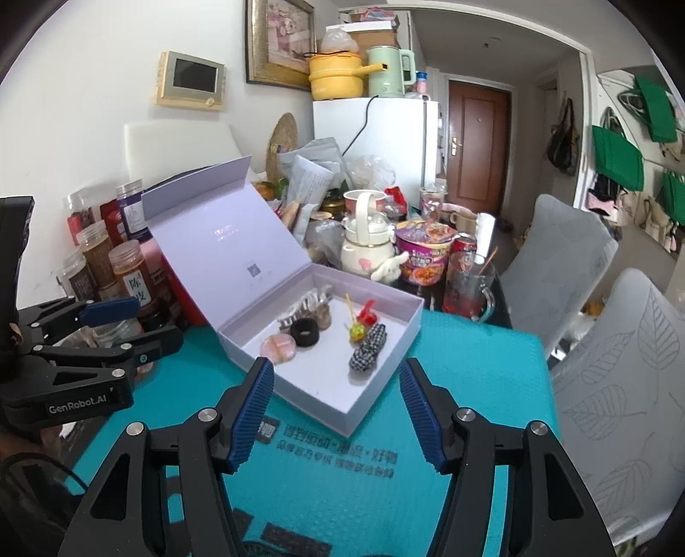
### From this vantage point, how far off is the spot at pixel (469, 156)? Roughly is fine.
Depth: 301 centimetres.

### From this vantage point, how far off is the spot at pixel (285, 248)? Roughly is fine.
Depth: 47 centimetres.

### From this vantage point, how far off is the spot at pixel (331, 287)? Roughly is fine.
Depth: 47 centimetres.

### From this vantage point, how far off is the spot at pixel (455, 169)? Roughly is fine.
Depth: 320 centimetres.

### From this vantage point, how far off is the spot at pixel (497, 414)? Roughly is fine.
Depth: 27 centimetres.

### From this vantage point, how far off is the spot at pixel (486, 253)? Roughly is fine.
Depth: 59 centimetres.

